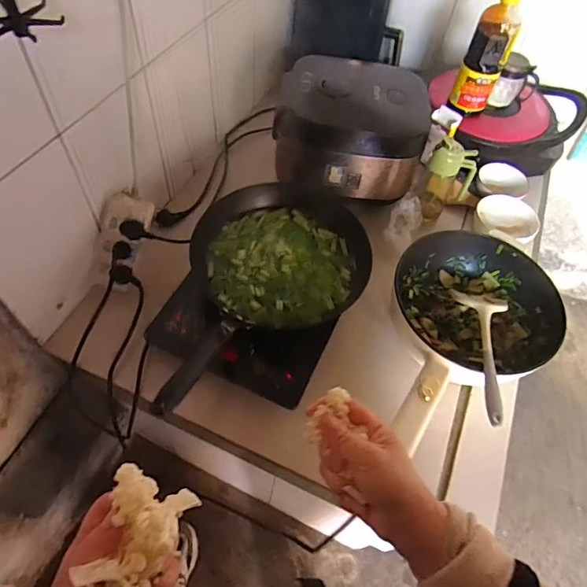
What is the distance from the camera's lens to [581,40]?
3.775 feet

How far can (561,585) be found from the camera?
1176mm

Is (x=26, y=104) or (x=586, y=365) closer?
(x=26, y=104)

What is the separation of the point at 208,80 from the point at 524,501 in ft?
4.592

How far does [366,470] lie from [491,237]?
57.3cm

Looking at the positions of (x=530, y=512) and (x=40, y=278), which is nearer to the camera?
(x=40, y=278)

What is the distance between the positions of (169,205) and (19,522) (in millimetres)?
760

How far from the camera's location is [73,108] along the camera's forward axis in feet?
2.014

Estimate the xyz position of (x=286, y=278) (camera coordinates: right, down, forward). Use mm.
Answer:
(-11, -26, 752)

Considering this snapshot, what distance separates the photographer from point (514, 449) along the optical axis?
4.433ft

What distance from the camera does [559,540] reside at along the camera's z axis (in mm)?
1226

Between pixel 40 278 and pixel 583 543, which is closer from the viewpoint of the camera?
pixel 40 278

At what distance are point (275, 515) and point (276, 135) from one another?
0.990m

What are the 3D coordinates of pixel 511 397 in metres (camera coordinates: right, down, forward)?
(0.385, 0.184, 0.777)

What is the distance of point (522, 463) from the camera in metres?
1.327

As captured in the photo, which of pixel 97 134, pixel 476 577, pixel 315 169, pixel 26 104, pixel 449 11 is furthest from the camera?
pixel 449 11

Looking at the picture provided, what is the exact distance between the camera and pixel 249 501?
123.2 cm

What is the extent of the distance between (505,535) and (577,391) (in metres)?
0.557

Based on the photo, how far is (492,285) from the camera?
813 mm

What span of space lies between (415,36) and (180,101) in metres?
0.785

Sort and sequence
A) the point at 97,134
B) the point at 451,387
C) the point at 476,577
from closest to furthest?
the point at 476,577, the point at 97,134, the point at 451,387

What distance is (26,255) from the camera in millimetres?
656

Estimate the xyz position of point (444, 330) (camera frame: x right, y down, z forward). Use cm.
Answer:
(26.4, 6.5, 77.2)
